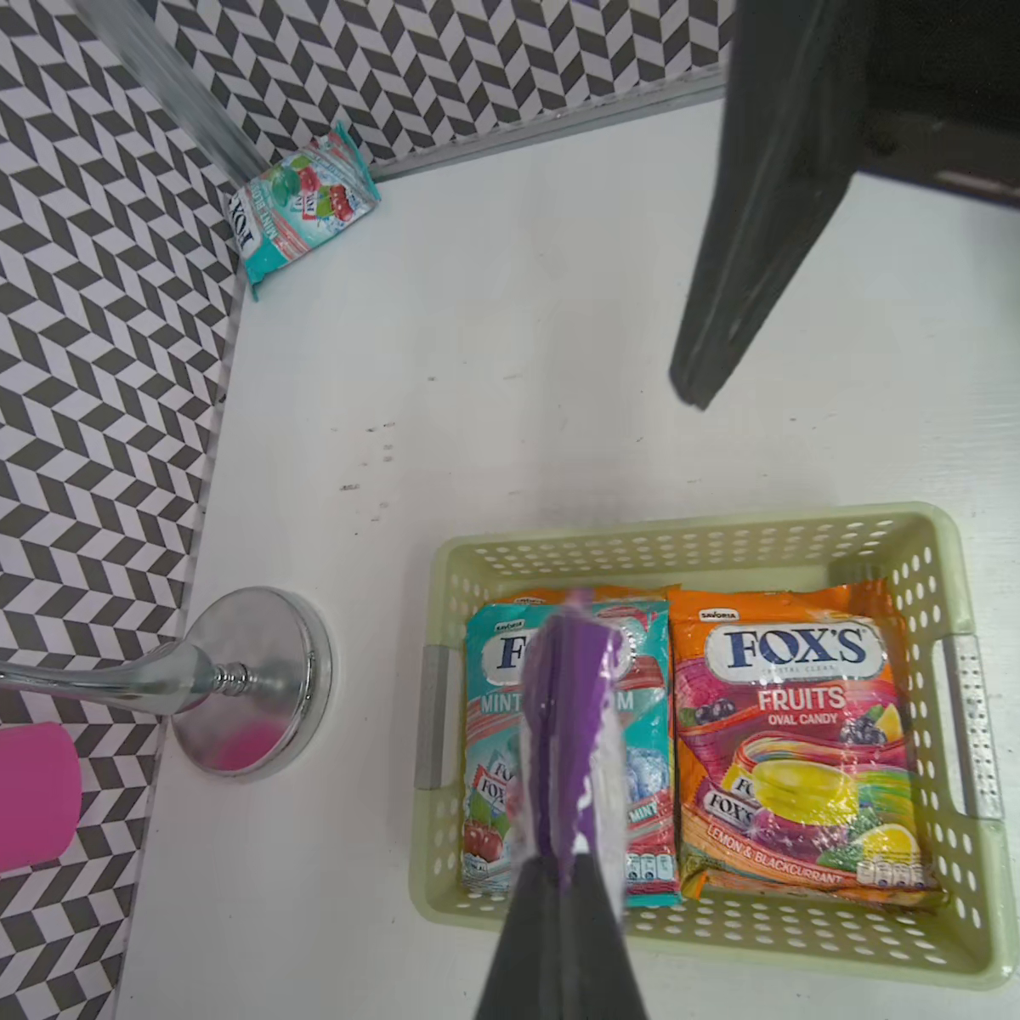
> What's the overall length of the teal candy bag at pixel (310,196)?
14.3 cm
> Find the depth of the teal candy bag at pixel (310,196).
54.1 cm
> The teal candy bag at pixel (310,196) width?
9.0 cm
